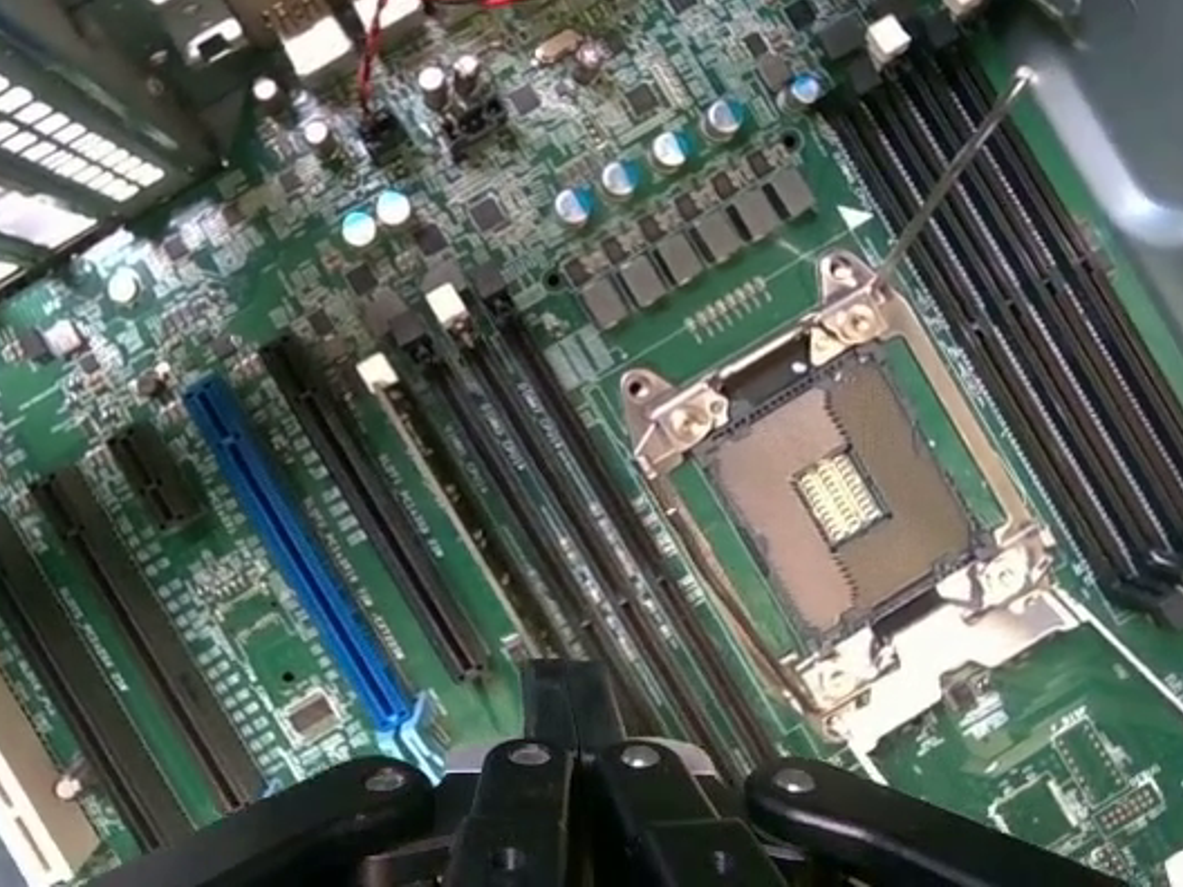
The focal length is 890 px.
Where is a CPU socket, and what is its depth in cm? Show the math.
Position in the image: (834, 496)
Edges: (753, 350), (945, 676)
Span in pixels = sqrt((945 - 753)^2 + (676 - 350)^2) = 378 px
Physical span: about 8.6 cm
Distance from the camera = focal length * physical span / span in pixels = 890 * 8.6 / 378 = 20.2 cm
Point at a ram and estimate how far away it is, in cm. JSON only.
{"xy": [455, 520], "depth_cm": 20.7}
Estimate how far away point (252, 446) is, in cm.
20.0
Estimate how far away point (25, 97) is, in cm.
13.7
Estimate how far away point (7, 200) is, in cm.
17.0
